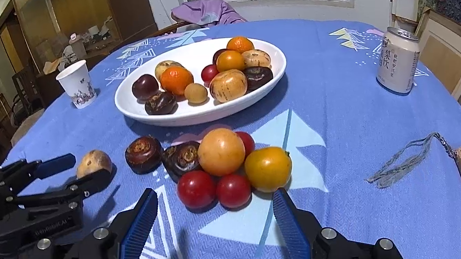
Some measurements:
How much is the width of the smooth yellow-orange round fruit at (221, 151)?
3.6 centimetres
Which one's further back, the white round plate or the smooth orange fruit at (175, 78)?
The white round plate
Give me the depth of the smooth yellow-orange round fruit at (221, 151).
15.8 centimetres
